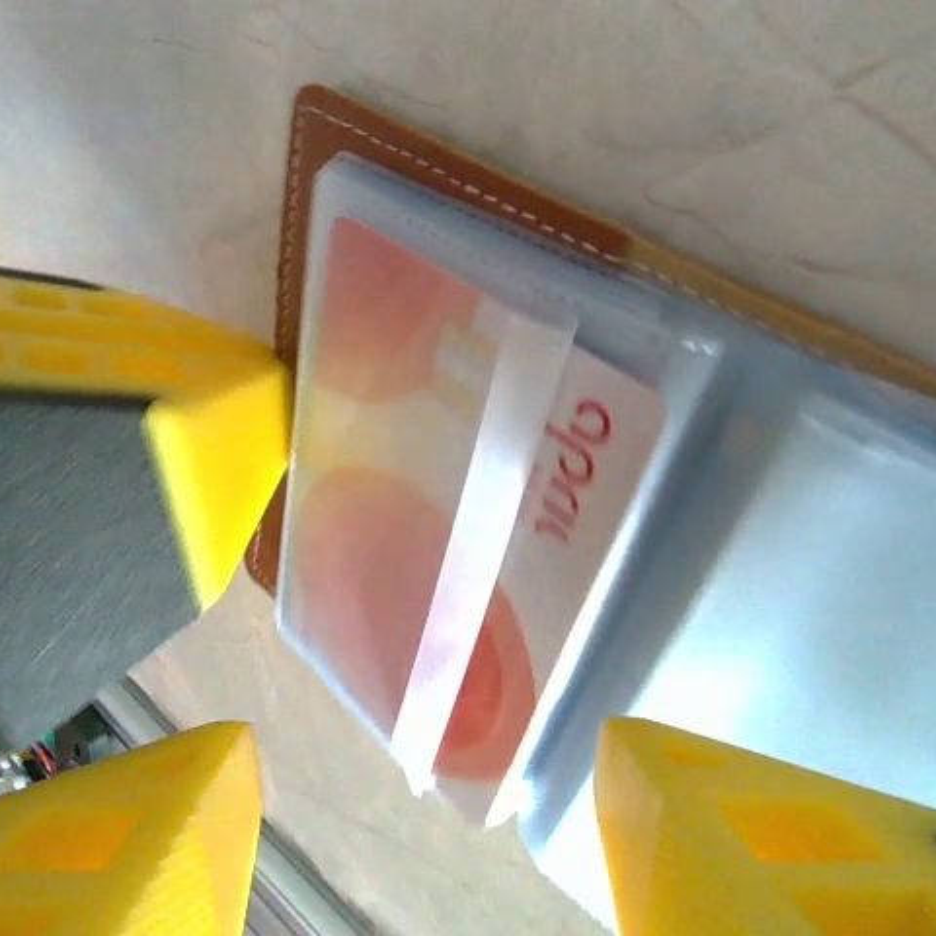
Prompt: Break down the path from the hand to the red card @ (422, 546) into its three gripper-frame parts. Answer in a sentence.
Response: Along the gripper's own axes, the red card @ (422, 546) is offset from the fingertips by 0mm to the left, 14mm up and 27mm forward.

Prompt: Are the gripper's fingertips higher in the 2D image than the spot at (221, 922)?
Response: Yes.

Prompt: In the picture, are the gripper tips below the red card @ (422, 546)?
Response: Yes.

